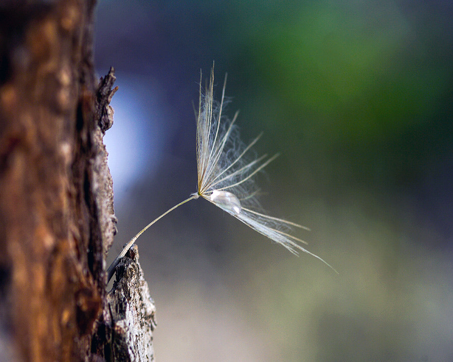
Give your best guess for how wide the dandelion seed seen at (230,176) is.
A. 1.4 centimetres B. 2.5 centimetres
B. 2.5 centimetres
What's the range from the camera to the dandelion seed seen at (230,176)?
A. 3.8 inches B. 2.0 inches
B. 2.0 inches
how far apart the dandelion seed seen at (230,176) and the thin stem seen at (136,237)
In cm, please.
1.6 centimetres.
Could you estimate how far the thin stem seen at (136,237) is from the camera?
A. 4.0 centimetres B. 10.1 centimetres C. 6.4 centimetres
A. 4.0 centimetres
